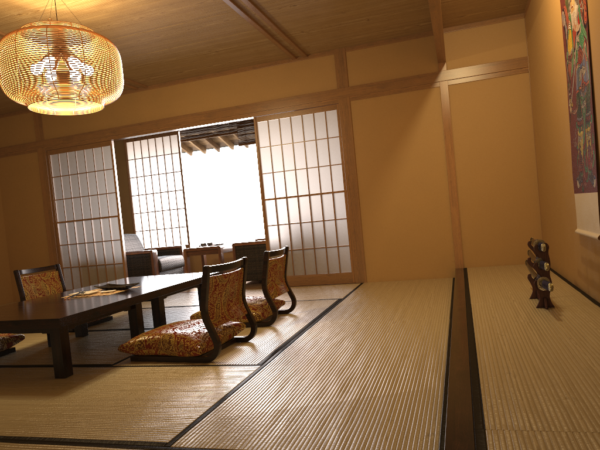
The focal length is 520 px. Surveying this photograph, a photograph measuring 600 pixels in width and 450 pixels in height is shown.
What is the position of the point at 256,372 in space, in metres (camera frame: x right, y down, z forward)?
(-0.22, 0.70, 2.63)

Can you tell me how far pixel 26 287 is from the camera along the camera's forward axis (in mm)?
4574

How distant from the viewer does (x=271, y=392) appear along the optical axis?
90.8 inches

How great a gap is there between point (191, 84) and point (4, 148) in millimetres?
2838

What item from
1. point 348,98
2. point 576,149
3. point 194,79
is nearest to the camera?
point 576,149

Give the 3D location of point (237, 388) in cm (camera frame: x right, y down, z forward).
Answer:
(-29, 71, 241)

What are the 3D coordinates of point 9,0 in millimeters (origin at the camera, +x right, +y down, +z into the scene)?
(-2076, -1673, 3707)

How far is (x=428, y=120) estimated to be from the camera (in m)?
5.28

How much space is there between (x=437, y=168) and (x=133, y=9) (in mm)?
3154

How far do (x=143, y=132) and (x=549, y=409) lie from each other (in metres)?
5.64

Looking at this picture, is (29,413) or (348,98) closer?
(29,413)

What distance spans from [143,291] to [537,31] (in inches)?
150

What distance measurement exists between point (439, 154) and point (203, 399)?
3.82 meters

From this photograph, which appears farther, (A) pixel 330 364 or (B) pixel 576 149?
(B) pixel 576 149

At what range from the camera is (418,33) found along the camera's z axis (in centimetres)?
525

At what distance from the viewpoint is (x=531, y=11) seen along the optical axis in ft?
15.0

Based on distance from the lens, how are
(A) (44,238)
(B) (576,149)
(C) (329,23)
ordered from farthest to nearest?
(A) (44,238) > (C) (329,23) > (B) (576,149)

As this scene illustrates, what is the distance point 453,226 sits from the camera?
17.3 feet

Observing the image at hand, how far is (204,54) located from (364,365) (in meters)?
3.86

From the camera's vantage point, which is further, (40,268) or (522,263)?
(522,263)

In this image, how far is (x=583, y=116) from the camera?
303 cm

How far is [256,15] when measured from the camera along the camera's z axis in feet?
14.4

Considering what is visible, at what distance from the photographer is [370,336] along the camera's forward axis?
10.4 ft
